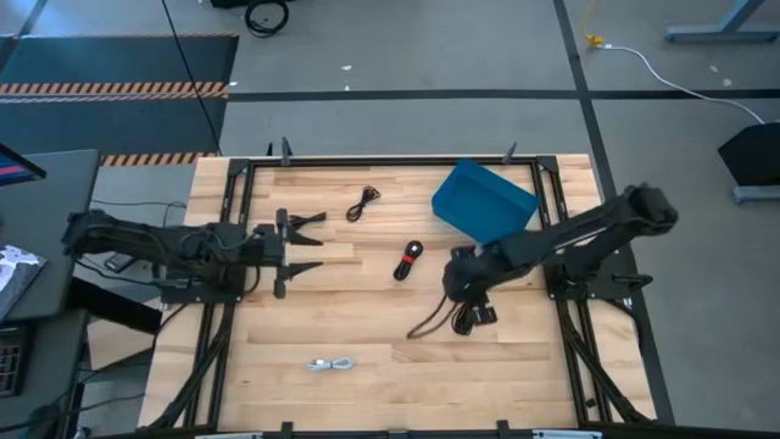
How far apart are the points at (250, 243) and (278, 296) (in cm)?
12.0
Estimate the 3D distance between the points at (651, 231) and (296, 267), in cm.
65.2
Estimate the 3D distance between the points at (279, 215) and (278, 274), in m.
0.12
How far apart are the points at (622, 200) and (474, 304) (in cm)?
35.8
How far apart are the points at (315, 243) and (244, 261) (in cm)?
14.4
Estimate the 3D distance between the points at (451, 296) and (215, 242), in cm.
46.9
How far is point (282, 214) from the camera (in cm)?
79.7
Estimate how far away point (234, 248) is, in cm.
70.1
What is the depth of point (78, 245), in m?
0.76
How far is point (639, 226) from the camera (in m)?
0.66
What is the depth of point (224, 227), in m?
0.70
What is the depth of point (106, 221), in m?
0.74
